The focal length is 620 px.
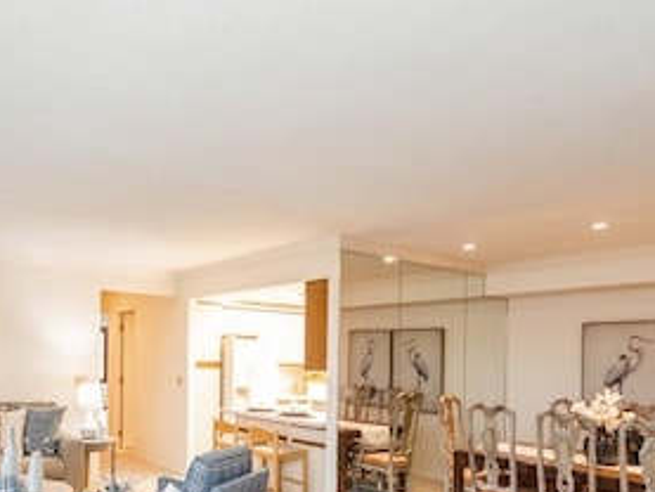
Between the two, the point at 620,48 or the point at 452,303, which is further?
the point at 452,303

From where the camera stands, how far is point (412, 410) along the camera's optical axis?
588cm

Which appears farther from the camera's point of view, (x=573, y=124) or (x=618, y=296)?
(x=618, y=296)

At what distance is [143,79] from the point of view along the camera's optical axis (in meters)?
2.22

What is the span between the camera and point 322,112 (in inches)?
105

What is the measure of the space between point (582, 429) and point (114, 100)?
4021 millimetres

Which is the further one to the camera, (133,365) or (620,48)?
(133,365)

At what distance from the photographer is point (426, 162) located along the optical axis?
3418 millimetres

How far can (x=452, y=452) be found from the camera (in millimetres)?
5132

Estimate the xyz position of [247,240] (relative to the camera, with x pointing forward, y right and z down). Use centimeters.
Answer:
(535, -74, -4)

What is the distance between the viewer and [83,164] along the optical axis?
3112 mm

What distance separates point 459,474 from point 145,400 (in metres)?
4.05

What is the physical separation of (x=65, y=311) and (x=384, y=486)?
3577 millimetres

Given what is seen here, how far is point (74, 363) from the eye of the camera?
6070 mm

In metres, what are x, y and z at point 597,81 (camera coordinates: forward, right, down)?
(2.56, 0.90, -0.57)

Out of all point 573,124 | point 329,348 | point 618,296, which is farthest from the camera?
point 618,296

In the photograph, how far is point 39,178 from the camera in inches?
130

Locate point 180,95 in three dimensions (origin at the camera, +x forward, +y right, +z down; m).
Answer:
(2.39, -0.59, -0.57)

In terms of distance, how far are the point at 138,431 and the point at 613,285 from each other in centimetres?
543

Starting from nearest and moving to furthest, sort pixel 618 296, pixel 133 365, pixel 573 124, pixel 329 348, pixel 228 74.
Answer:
pixel 228 74
pixel 573 124
pixel 329 348
pixel 618 296
pixel 133 365

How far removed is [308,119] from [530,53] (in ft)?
2.81

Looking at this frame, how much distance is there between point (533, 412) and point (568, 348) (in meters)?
0.73

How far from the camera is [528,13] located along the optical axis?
2044 mm
